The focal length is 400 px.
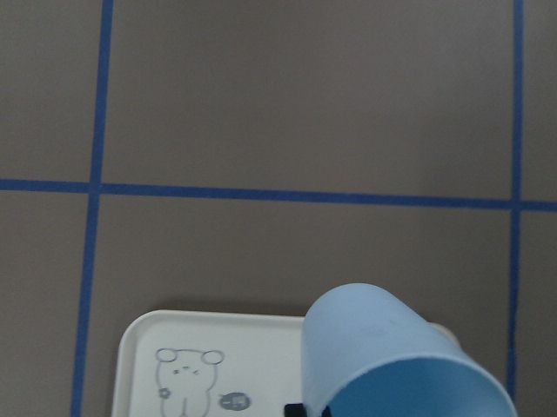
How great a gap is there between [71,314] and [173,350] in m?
0.098

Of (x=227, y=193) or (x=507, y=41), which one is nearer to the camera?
(x=227, y=193)

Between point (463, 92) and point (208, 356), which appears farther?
point (463, 92)

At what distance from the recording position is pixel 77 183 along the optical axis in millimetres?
374

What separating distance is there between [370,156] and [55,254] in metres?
0.308

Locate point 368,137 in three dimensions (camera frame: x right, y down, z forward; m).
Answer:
(0.087, -0.071, 0.394)

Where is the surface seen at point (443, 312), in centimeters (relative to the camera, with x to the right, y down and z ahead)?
(15.8, 9.7, 38.8)

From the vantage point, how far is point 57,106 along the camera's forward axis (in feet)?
1.235

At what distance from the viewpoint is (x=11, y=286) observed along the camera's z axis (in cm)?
36.5

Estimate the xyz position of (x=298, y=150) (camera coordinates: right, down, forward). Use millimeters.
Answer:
(18, -58, 389)

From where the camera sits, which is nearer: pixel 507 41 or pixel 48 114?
pixel 48 114

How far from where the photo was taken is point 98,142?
37.7 cm

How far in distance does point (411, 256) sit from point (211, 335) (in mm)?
203

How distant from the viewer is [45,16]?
14.98 inches

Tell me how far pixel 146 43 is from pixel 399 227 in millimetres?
299

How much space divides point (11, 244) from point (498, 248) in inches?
18.03

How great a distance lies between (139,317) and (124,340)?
0.024m

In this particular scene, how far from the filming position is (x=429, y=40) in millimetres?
403

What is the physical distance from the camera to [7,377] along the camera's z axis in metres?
0.360

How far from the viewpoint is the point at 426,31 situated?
40.3cm

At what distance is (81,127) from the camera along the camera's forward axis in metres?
0.377
